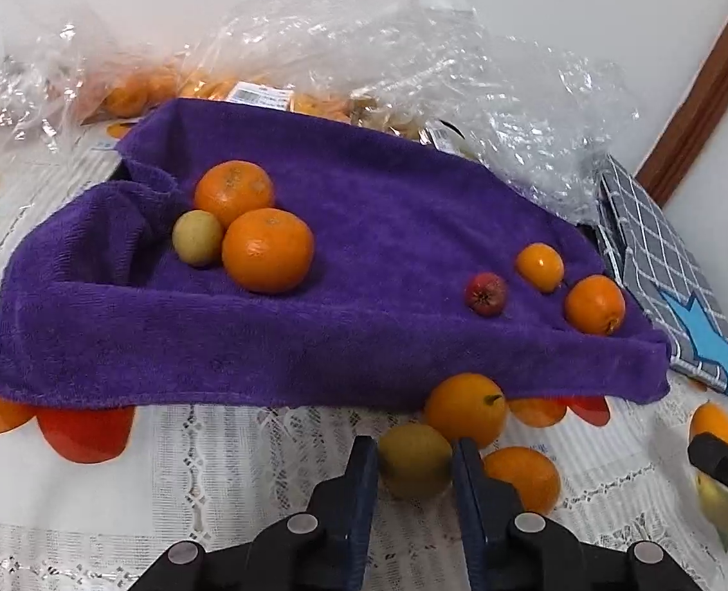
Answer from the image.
- point (113, 152) range from camera: 9.2 inches
- point (522, 351) z distance from camera: 6.3 inches
- point (615, 319) distance from point (290, 396): 8.0 inches
- closest between point (615, 319) and point (185, 363): Point (185, 363)
- farthest of point (321, 360) and point (304, 298): Point (304, 298)
- real distance point (185, 363) to point (321, 360): 1.8 inches
- depth at point (290, 396): 5.5 inches
